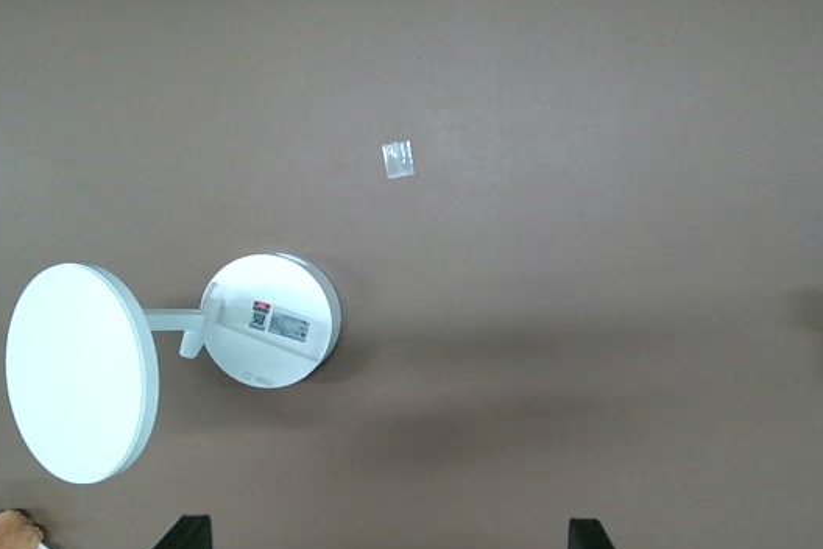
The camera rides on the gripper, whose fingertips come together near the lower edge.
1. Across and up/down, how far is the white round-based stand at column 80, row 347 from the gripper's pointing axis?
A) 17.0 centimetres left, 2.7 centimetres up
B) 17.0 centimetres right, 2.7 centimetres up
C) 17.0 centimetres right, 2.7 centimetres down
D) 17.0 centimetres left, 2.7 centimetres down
A
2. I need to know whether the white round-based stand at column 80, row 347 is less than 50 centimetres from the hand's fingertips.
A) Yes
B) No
A
